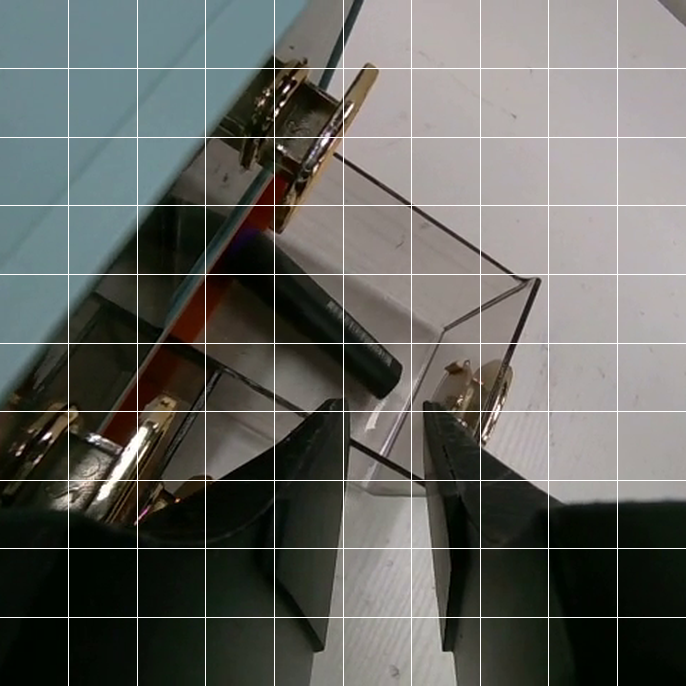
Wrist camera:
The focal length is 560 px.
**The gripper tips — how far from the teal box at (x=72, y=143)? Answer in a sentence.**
It's 9.9 cm.

